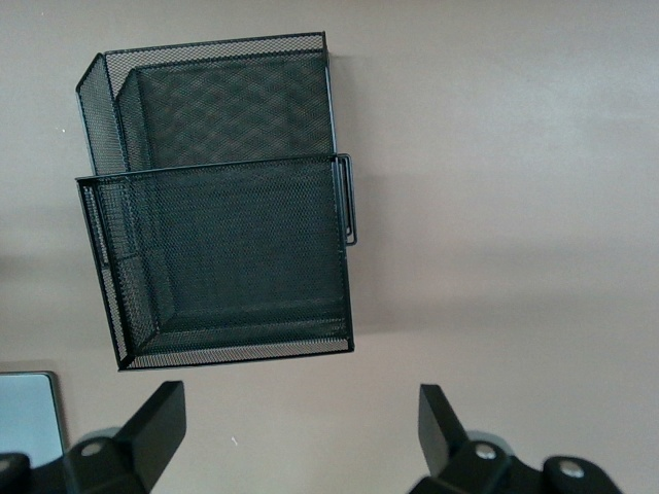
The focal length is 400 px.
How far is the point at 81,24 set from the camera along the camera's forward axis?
0.484 metres

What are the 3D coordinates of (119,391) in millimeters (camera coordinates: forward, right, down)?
(580, -311, 210)

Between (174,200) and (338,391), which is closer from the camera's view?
(174,200)

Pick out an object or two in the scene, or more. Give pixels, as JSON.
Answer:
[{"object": "black wire-mesh basket", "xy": [222, 248]}]

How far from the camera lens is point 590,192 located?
0.525 meters

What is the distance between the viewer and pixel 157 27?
0.486 meters

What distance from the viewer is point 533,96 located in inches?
19.75

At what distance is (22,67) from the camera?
0.494 metres

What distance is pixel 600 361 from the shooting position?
571 mm

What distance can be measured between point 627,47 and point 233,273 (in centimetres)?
57.4

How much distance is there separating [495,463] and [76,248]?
23.18 inches

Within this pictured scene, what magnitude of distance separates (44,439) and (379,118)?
2.200 ft

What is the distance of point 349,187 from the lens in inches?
15.87

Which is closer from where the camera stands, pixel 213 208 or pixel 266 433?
pixel 213 208

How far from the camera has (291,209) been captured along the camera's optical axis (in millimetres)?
514

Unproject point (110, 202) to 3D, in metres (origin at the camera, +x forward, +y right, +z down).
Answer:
(0.408, -0.228, -0.048)

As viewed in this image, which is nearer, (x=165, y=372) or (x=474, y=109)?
(x=474, y=109)

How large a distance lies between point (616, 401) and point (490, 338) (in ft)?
0.720
